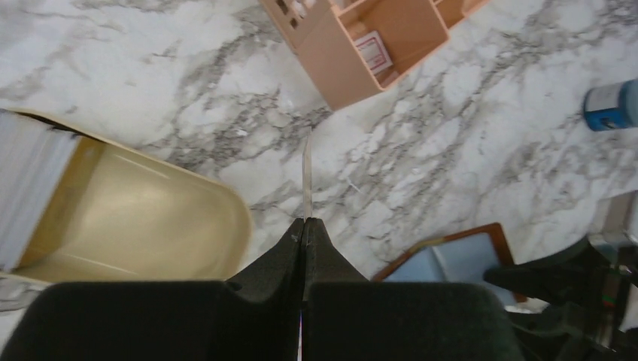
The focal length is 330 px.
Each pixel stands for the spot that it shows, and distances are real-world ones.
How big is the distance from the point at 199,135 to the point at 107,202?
0.09 m

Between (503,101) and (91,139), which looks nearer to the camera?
(91,139)

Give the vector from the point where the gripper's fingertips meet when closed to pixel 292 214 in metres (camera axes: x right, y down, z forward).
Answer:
(-0.021, 0.010, 0.161)

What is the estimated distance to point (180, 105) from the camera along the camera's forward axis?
0.27m

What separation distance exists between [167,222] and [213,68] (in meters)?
0.14

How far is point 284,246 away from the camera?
10.5 cm

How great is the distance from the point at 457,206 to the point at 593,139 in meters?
0.28

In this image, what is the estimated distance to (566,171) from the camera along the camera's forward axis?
0.46m

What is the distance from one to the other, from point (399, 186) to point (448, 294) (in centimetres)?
33.0

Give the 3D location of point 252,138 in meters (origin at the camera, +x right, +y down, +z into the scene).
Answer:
(-0.063, -0.042, 0.294)

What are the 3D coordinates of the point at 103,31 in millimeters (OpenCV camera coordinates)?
(-169, -118, 249)

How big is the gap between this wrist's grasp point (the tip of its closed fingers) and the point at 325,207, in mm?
174

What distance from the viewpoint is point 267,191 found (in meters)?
0.30

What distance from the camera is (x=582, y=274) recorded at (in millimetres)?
263

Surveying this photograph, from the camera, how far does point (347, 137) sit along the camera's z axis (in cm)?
33.0

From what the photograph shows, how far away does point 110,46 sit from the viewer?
251mm

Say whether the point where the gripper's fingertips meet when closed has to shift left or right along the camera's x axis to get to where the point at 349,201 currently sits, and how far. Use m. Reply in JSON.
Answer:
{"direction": "right", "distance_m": 0.035}

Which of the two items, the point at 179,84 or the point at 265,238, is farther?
the point at 265,238

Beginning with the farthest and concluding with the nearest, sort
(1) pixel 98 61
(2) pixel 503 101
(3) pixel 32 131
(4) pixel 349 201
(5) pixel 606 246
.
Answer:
(2) pixel 503 101, (4) pixel 349 201, (1) pixel 98 61, (5) pixel 606 246, (3) pixel 32 131

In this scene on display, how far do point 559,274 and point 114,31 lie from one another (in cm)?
41.6

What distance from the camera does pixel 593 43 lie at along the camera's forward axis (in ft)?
1.56

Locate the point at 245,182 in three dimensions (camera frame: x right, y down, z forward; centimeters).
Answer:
(-6.9, -0.2, 29.3)

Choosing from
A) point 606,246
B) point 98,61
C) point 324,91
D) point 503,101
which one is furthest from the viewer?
point 503,101

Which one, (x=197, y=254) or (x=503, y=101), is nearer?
(x=197, y=254)

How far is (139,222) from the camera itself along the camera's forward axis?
0.842 feet

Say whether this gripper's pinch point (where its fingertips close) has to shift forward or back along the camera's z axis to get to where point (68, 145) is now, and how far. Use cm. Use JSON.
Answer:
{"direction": "forward", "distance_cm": 4.5}

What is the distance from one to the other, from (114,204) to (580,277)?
379mm
